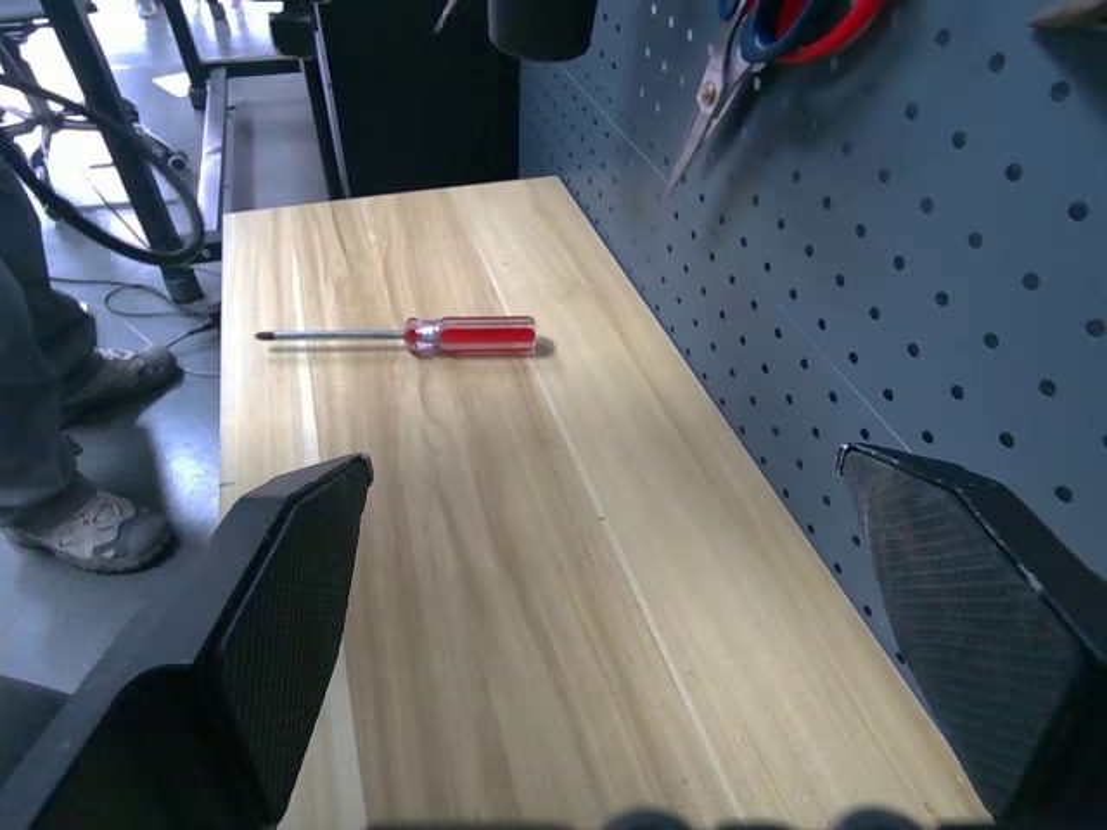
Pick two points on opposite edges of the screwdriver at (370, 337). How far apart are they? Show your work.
Physical size ≈ 18.3 cm
Edges: (258, 340), (537, 335)
Apparent size = √((537 − 258)² + (340 − 335)²) = 279 px
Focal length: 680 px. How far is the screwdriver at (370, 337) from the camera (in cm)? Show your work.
Depth = focal length × physical size / apparent size = 680 × 18.3 / 279 = 44.6 cm
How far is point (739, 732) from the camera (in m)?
0.285
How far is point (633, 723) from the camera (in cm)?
28.5
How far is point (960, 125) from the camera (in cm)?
22.3
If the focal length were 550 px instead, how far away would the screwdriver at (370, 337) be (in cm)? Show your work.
Depth = focal length × physical size / apparent size = 550 × 18.3 / 279 = 36.1 cm
